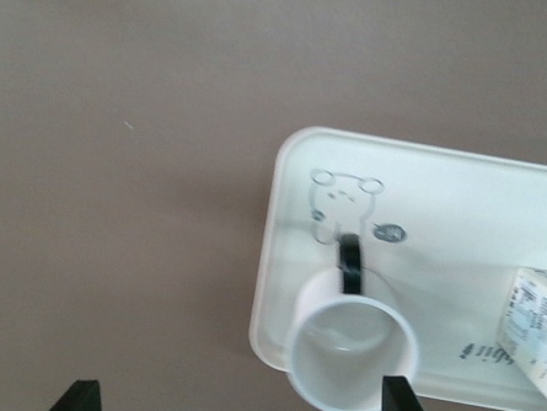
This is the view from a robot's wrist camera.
**Find the depth of the spot at <187, 249>. Use centimeters.**
Around 42.3 cm

**Distance, the spot at <144, 346> to the tray at <467, 204>, in centimeters?**
Around 31.6 cm

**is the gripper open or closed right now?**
the gripper is open, with its two black fingertips spread wide apart.

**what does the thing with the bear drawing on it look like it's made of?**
it looks like it's made of smooth white plastic.

**How much distance lies between the spot at <224, 167> and the cup at <350, 357>, point to point, in centimeters?**
Around 20.1 cm

**Tell me the distance between the camera and the tray at <467, 204>. Use centimeters.**
Around 39.6 cm

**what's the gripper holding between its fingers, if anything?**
nothing between its fingers

